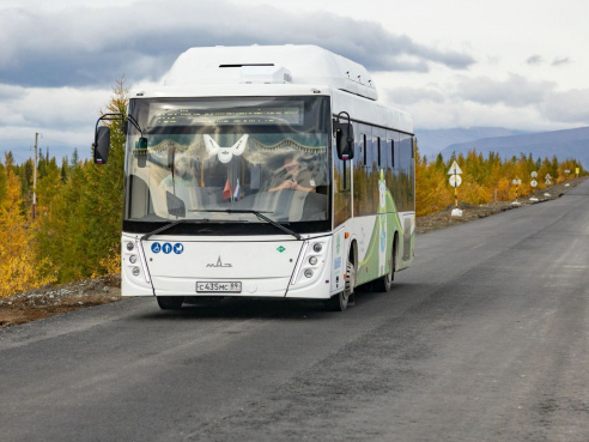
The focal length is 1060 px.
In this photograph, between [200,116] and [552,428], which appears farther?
[200,116]

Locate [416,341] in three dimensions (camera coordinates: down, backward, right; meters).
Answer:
(1.32, -11.54, 1.33)

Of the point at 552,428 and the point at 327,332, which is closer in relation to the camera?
the point at 552,428

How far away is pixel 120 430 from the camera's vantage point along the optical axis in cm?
698

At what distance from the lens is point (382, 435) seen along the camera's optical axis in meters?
6.91

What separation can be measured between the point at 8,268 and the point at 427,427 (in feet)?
216

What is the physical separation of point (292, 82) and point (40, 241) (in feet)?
202

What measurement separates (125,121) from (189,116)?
0.84 metres

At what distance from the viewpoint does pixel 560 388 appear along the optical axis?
8731mm

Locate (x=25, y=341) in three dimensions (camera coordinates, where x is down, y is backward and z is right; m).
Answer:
(1.31, -11.55, -2.92)

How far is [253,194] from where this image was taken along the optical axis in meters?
12.9

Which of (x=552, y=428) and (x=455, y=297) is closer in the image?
(x=552, y=428)

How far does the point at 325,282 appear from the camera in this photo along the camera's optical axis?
1306 centimetres

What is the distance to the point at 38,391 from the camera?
8513 millimetres

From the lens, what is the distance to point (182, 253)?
13.1m

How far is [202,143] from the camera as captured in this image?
1310cm

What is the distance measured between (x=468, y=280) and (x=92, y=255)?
3790cm

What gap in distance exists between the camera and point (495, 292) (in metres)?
17.5

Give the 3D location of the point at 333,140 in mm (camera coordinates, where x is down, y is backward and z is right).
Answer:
(-1007, -13258, 488)

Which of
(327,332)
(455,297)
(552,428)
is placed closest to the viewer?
(552,428)

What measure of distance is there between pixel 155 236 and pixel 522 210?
181 feet

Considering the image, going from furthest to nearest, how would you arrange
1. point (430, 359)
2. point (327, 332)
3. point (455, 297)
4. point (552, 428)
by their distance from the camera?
point (455, 297) → point (327, 332) → point (430, 359) → point (552, 428)

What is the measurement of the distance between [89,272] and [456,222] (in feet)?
66.7
